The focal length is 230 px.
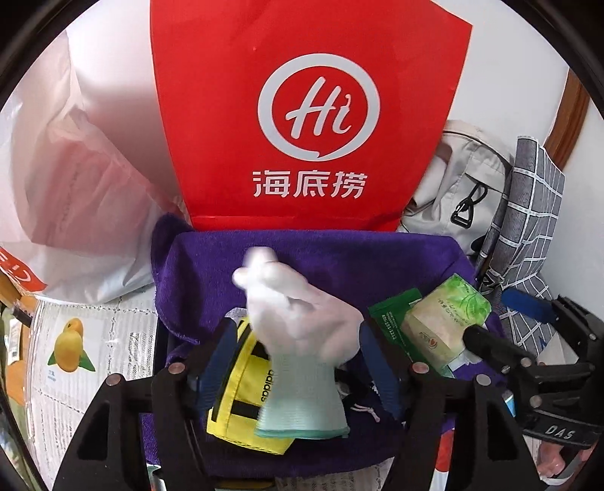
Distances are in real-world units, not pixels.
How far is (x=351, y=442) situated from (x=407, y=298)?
142 mm

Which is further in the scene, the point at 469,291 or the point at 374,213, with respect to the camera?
the point at 374,213

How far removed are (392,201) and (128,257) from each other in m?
0.26

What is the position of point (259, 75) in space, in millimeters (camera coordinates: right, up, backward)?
(-24, 116, -108)

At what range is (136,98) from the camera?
170 mm

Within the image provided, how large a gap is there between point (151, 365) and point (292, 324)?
14.2cm

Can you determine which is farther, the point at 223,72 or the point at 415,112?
the point at 415,112

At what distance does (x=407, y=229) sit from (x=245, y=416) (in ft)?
0.97

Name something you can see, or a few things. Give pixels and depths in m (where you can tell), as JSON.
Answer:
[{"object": "yellow pouch", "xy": [242, 393], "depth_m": 0.140}, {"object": "red paper bag", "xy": [302, 113], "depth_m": 0.134}, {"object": "white plastic bag", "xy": [76, 189]}, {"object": "pale green cuff", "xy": [303, 396], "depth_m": 0.133}, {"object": "purple towel", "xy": [340, 257], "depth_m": 0.241}, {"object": "fruit-printed sheet", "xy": [76, 348]}]

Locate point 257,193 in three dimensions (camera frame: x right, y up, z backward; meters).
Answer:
(-0.034, 0.059, -0.188)

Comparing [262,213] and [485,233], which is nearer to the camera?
[262,213]

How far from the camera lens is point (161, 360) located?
0.14 meters

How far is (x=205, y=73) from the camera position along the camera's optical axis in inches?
3.96

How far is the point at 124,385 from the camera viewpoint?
60mm

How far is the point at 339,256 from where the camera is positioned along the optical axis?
0.24 metres

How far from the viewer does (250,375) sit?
0.488 ft

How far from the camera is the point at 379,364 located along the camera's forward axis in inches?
3.35

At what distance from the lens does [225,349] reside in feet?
0.32
